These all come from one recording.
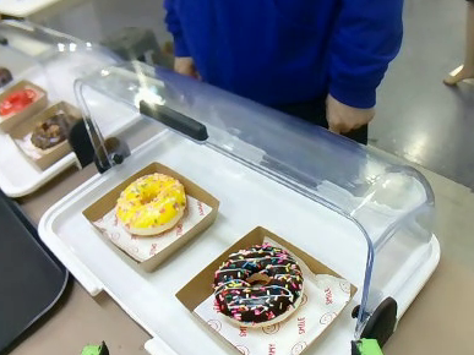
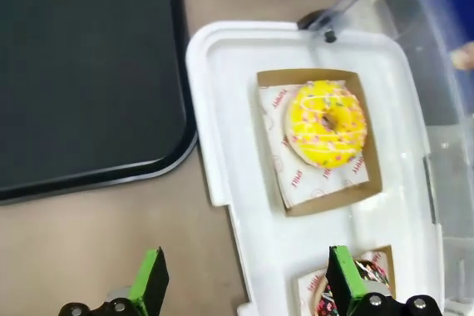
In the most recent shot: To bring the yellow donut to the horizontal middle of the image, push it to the left.
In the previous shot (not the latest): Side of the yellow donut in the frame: left.
